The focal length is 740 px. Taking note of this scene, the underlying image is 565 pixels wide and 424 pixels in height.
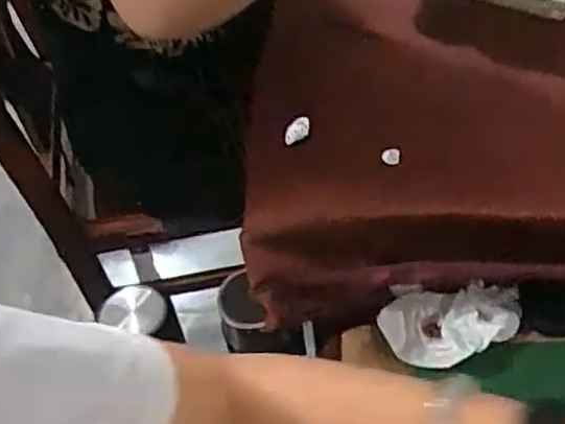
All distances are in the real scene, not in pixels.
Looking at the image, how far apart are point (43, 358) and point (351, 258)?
0.229 metres

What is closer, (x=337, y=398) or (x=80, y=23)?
(x=337, y=398)

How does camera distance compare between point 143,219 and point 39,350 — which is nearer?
point 39,350

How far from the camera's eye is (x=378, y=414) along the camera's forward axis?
0.331m

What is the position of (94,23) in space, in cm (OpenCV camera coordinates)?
(-20.7, -20.8, 82.7)

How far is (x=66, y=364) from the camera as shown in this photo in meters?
0.297

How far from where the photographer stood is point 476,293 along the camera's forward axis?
519 millimetres

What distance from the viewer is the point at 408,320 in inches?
20.83

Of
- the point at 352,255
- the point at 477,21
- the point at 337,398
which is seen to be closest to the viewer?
the point at 337,398

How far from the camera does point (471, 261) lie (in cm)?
46.8

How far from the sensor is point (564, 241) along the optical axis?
17.87 inches

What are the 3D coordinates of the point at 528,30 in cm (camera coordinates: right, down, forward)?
(20.0, -14.7, 59.4)

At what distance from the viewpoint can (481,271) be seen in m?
0.472

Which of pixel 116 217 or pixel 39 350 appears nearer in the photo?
pixel 39 350

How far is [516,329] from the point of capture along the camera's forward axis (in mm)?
513

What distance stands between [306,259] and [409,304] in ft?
0.325

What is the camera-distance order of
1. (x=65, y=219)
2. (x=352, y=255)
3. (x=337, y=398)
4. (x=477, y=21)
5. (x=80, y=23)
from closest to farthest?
1. (x=337, y=398)
2. (x=352, y=255)
3. (x=477, y=21)
4. (x=80, y=23)
5. (x=65, y=219)

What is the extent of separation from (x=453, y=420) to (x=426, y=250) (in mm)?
158

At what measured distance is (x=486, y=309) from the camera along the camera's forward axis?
20.11 inches

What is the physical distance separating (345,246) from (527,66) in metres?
0.234

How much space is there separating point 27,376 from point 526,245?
307 millimetres

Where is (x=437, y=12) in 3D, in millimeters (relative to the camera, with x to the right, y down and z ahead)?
(130, -168, 617)

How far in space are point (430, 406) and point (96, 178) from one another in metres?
0.759
